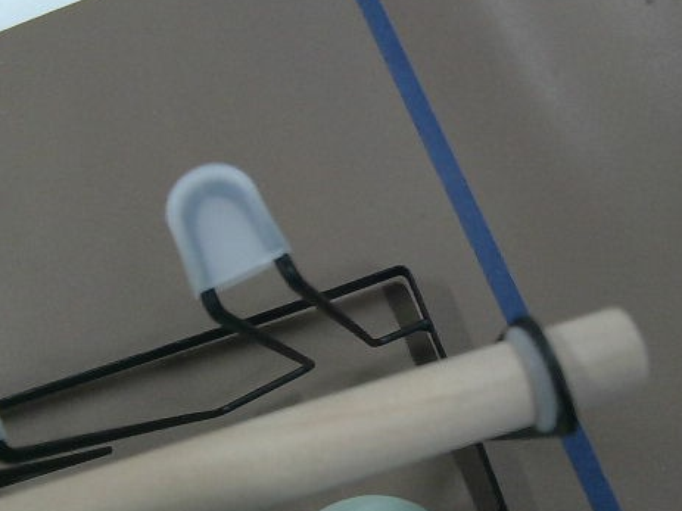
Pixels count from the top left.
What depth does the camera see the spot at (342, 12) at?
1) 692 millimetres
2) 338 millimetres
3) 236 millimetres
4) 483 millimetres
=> 2)
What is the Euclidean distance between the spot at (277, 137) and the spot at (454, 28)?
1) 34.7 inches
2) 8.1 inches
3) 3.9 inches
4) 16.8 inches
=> 3)
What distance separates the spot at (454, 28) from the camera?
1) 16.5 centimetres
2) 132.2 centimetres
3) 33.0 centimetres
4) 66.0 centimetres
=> 3)
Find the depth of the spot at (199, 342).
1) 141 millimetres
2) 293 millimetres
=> 2)
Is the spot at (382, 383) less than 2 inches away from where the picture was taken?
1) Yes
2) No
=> 2)
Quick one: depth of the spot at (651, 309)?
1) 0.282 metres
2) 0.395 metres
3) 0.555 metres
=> 1)
